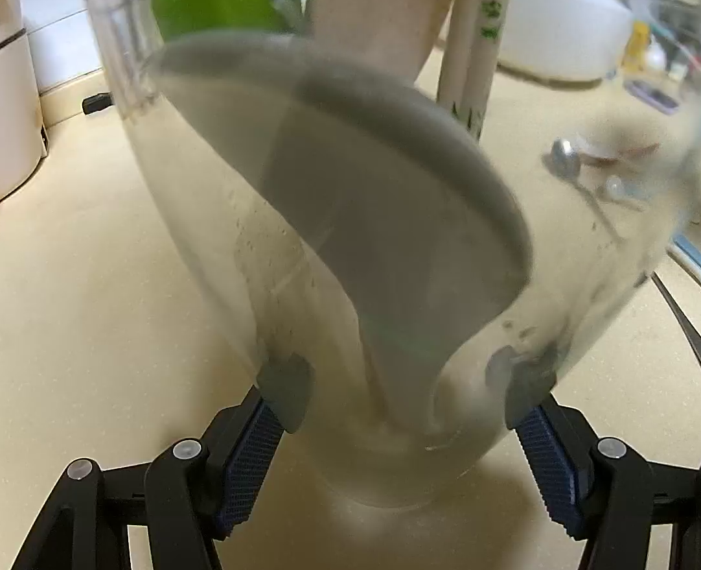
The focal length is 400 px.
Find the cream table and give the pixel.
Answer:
(52, 313)

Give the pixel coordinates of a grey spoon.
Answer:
(396, 203)

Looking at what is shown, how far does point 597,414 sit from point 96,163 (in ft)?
1.270

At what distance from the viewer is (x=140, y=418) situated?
0.464ft

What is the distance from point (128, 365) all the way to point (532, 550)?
177 millimetres

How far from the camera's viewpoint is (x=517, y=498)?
11.5 centimetres

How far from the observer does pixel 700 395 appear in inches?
5.06

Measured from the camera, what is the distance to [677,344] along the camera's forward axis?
0.490 ft

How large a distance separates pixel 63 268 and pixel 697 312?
0.375m

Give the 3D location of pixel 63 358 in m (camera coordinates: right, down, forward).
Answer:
(-0.144, 0.037, 0.158)

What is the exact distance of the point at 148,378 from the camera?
154 millimetres

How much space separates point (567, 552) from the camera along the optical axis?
98mm

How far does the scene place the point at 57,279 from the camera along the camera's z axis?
0.194 metres

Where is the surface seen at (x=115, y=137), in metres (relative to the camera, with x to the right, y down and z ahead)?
(-0.229, -0.135, 0.314)

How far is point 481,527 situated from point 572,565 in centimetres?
3.7

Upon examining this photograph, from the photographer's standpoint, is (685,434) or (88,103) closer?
(685,434)

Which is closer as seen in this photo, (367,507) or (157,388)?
(367,507)

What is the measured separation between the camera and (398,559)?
106 mm

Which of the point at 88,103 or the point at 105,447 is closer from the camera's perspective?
the point at 105,447
